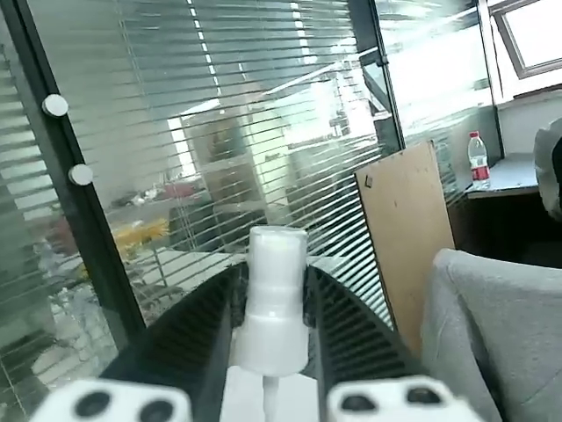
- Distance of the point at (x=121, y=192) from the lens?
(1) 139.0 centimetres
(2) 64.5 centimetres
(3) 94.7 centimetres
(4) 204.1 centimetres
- (2)
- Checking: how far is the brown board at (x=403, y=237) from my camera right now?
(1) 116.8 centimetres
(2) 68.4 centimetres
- (1)
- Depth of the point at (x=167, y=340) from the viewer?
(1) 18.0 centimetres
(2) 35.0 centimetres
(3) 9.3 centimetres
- (3)
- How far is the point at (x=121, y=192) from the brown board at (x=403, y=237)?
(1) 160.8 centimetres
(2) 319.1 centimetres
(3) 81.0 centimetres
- (3)
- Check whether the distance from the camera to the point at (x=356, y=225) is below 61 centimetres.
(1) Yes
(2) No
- (2)
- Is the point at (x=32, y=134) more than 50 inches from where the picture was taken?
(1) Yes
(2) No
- (2)
